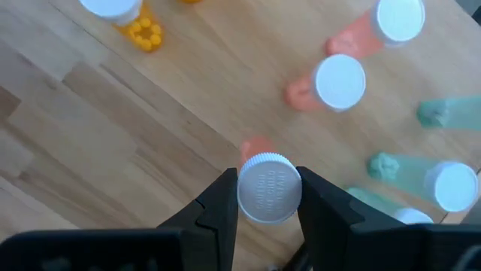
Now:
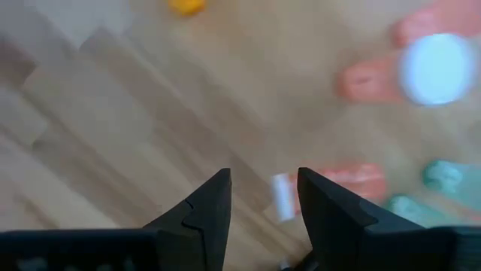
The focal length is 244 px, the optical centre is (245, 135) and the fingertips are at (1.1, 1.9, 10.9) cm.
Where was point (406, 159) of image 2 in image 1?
[352, 156]
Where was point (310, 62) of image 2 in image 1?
[260, 81]
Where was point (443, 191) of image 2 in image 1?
[384, 179]
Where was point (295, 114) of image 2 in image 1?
[253, 125]
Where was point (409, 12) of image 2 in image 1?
[334, 34]
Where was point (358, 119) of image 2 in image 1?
[307, 125]
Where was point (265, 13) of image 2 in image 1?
[219, 44]
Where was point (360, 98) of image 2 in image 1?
[304, 107]
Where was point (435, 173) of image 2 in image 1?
[377, 164]
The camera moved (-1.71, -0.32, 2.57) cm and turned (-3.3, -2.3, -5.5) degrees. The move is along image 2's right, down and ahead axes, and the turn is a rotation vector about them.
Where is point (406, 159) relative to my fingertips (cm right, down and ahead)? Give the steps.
Same point in image 1: (352, 156)
Lens distortion: small
Corrected for the turn = (352, 156) rotated by (3.3, 2.3, 5.5) degrees = (361, 153)
Shift in x = 361 - 406 = -45 px
Pixels from centre = 361 - 245 = 116 px
Depth = (focal length · move right - pixels from centre · move ahead) / shift = (244 · (-1.71) - 116 · 2.57) / (-45) = (-417.24 - 298.12) / (-45) = -715.36 / (-45) = 15.9 cm
Right of the camera = (x - centre x) · depth / focal length = (406 - 245) · 15.9 / 244 = 10.5 cm
Down from the camera = (y - centre y) · depth / focal length = (159 - 135) · 15.9 / 244 = 1.6 cm
Offset = (right, down, depth) - fingertips = (10.5, 1.6, 15.9) - (1.1, 1.9, 10.9) = (9.4, -0.3, 5.0) cm
Between the fingers? no
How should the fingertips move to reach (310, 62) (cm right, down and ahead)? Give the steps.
Same point in image 1: (260, 81)
Lens distortion: small
Corrected for the turn = (260, 81) rotated by (3.3, 2.3, 5.5) degrees = (276, 68)
Shift in x = 276 - 310 = -34 px
Pixels from centre = 276 - 245 = 31 px
Depth = (focal length · move right - pixels from centre · move ahead) / shift = (244 · (-1.71) - 31 · 2.57) / (-34) = (-417.24 - 79.67) / (-34) = -496.91 / (-34) = 14.6 cm
Right of the camera = (x - centre x) · depth / focal length = (310 - 245) · 14.6 / 244 = 3.9 cm
Down from the camera = (y - centre y) · depth / focal length = (62 - 135) · 14.6 / 244 = -4.4 cm
Offset = (right, down, depth) - fingertips = (3.9, -4.4, 14.6) - (1.1, 1.9, 10.9) = (2.8, -6.3, 3.7) cm
Between the fingers? no
